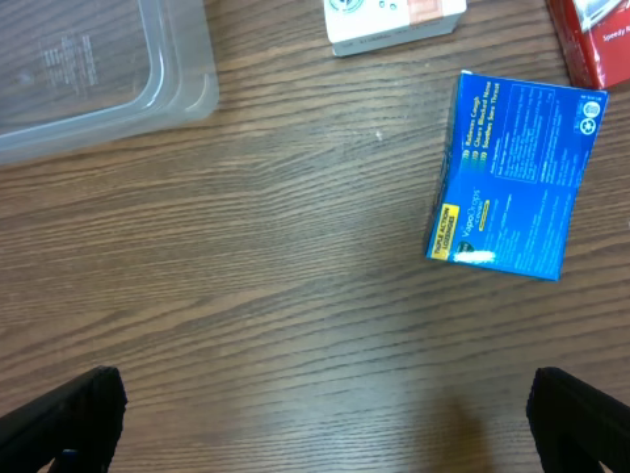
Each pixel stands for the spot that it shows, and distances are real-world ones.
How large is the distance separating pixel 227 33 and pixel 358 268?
187 mm

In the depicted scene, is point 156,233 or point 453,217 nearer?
point 453,217

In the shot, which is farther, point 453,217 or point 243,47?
point 243,47

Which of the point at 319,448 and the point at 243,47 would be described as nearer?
the point at 243,47

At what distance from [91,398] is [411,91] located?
0.26 metres

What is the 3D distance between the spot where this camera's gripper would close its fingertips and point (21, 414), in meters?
0.06

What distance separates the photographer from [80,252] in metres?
0.34

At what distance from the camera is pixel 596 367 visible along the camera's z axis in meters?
0.28

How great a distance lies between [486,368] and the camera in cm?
29.7

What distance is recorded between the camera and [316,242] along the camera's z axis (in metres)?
0.30

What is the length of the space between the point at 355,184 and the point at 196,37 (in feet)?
0.45

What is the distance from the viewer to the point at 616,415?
0.07 metres

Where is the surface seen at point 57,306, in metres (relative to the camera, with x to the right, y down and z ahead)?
(-0.212, 0.058, 0.350)

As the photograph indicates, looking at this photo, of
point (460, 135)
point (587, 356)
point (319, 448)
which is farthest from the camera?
point (319, 448)

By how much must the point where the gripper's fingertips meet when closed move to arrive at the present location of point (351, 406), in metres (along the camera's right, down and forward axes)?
(0.026, 0.093, 0.223)

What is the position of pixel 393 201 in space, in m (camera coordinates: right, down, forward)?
(0.053, -0.024, 0.290)

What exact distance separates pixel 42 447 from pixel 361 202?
244mm

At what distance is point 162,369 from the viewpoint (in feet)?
1.12

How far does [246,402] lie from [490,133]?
0.26 metres

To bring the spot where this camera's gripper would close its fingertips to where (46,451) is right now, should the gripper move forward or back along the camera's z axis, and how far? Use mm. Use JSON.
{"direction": "back", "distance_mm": 23}

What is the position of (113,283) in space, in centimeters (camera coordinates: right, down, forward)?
(-15.9, 3.7, 33.7)

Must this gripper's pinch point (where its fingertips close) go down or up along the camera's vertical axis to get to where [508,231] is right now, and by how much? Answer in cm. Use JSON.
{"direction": "up", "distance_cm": 3.7}

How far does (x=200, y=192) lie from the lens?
31.3 cm

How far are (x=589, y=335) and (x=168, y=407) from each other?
0.32m

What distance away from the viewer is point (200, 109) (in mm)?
276

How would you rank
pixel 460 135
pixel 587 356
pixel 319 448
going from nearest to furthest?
pixel 460 135 < pixel 587 356 < pixel 319 448

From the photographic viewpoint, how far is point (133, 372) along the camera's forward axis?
347mm
